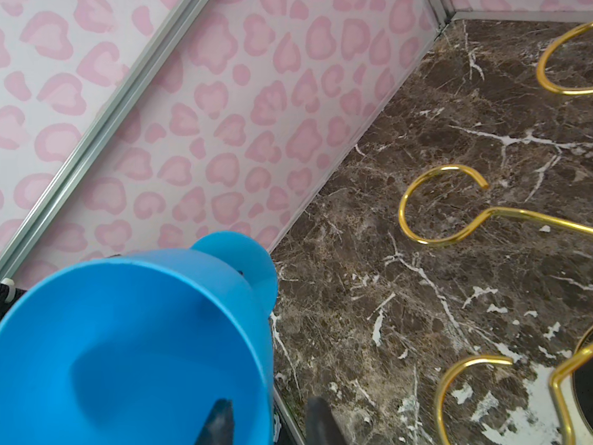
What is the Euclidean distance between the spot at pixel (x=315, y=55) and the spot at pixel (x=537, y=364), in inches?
roughly 22.6 in
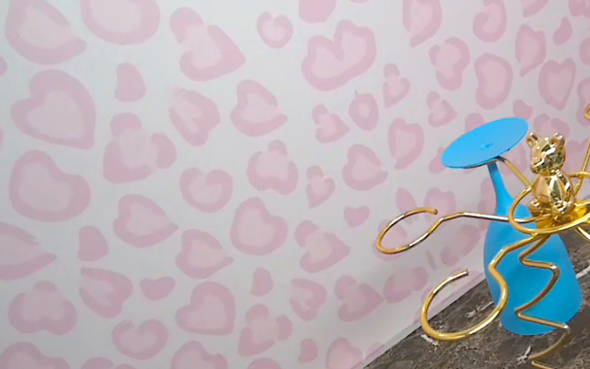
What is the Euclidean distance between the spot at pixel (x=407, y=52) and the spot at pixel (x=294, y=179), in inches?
roughly 8.7 in
